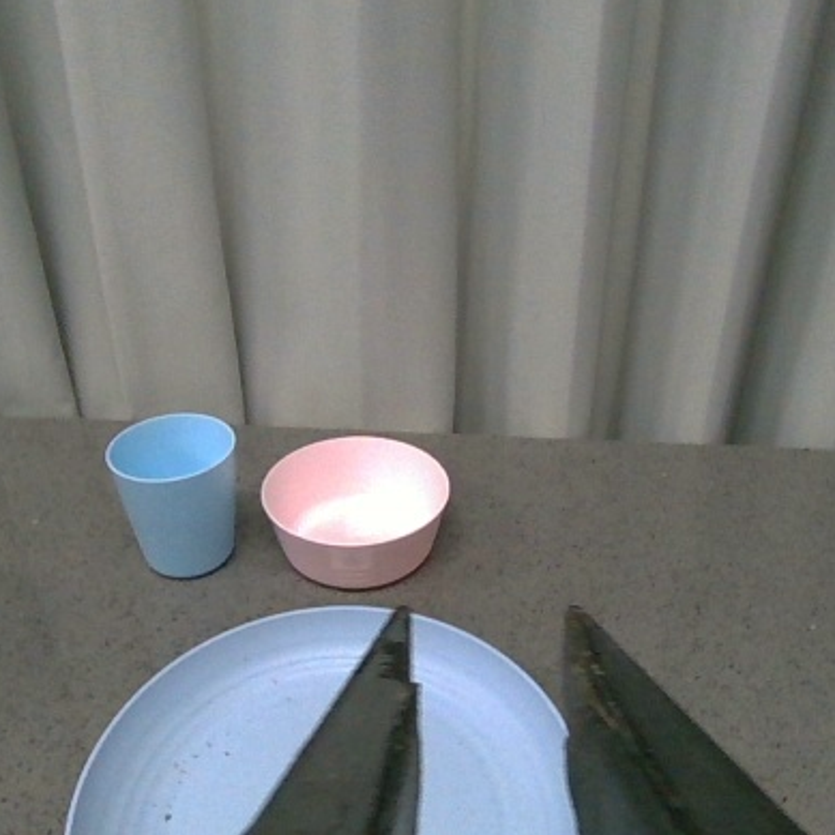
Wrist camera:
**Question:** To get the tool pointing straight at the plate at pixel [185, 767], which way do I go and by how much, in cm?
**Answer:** left: 11.1; down: 27.6

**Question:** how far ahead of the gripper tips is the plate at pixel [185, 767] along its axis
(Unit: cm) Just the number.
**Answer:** 20.0

